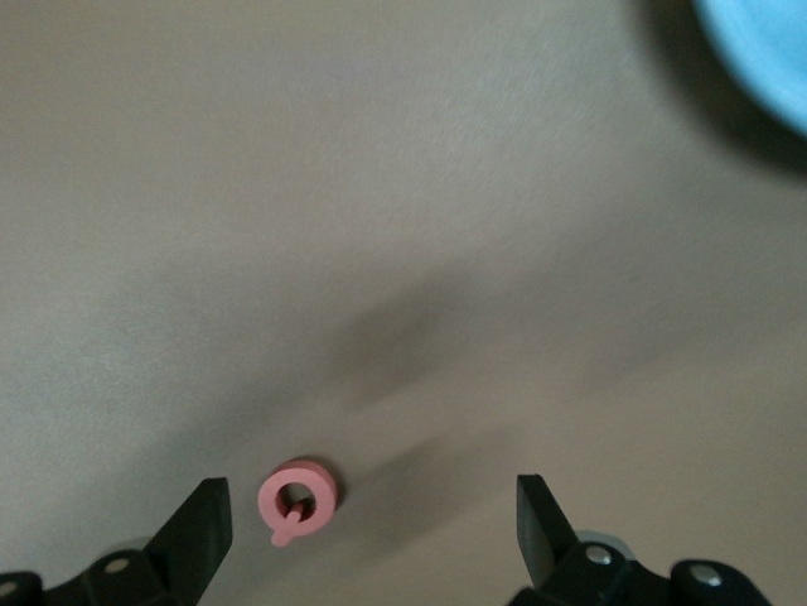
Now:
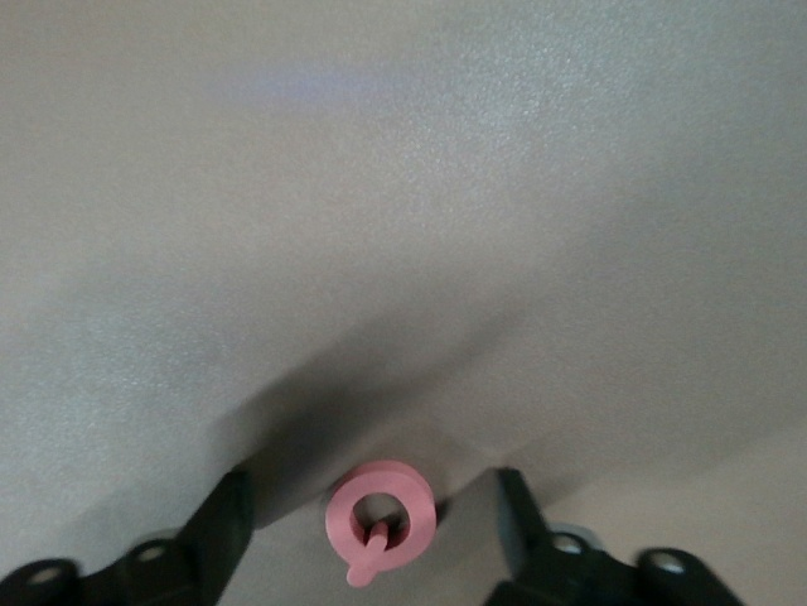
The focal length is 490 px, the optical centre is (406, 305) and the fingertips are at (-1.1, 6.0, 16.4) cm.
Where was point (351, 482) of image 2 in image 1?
[279, 473]
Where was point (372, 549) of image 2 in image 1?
[290, 521]
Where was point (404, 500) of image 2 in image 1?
[313, 489]
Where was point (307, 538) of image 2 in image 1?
[245, 511]
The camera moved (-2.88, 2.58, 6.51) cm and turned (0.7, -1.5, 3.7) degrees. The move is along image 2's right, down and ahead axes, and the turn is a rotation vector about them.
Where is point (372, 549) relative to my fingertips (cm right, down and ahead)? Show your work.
In image 1: (290, 521)
Lens distortion: small
Without the rotation = (290, 521) rotated by (-0.7, 1.5, -3.7) degrees = (317, 534)
Parallax in x = 317 - 372 = -55 px
Pixels from centre = 317 - 406 = -89 px
Depth = (focal length * move right - pixels from centre * move ahead) / parallax = (490 * (-2.88) - (-89) * 6.51) / (-55) = (-1411.2 - (-579.39)) / (-55) = -831.81 / (-55) = 15.1 cm
Right of the camera = (x - centre x) * depth / focal length = (372 - 406) * 15.1 / 490 = -1.0 cm
Down from the camera = (y - centre y) * depth / focal length = (549 - 305) * 15.1 / 490 = 7.5 cm
From the fingertips = (right, down, depth) - fingertips = (-1.0, 7.5, 15.1) - (-1.1, 6.0, 16.4) = (0.1, 1.5, -1.3) cm
Between the fingers? maybe
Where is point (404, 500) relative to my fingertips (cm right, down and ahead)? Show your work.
In image 1: (313, 489)
Lens distortion: small
Without the rotation = (313, 489) rotated by (-0.7, 1.5, -3.7) degrees = (338, 500)
Parallax in x = 338 - 404 = -66 px
Pixels from centre = 338 - 406 = -68 px
Depth = (focal length * move right - pixels from centre * move ahead) / parallax = (490 * (-2.88) - (-68) * 6.51) / (-66) = (-1411.2 - (-442.68)) / (-66) = -968.52 / (-66) = 14.7 cm
Right of the camera = (x - centre x) * depth / focal length = (404 - 406) * 14.7 / 490 = -0.1 cm
Down from the camera = (y - centre y) * depth / focal length = (500 - 305) * 14.7 / 490 = 5.8 cm
From the fingertips = (right, down, depth) - fingertips = (-0.1, 5.8, 14.7) - (-1.1, 6.0, 16.4) = (1.0, -0.2, -1.7) cm
Between the fingers? yes
